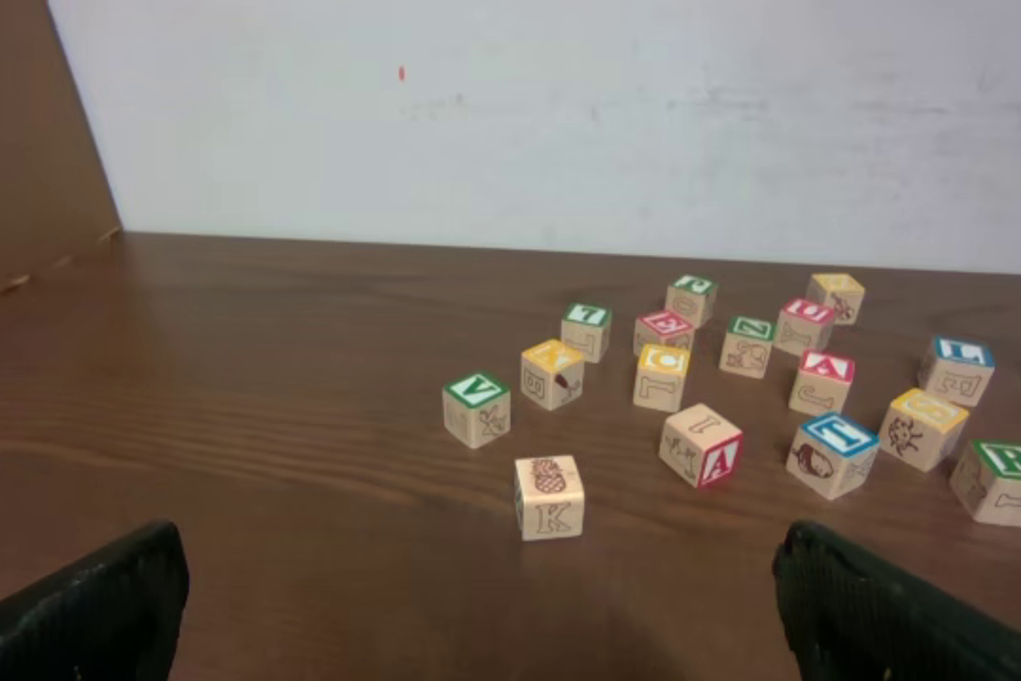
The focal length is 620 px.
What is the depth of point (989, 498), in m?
0.302
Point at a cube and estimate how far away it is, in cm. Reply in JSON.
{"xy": [1006, 483], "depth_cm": 29.5}
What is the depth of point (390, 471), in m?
0.354
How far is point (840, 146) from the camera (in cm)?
52.8
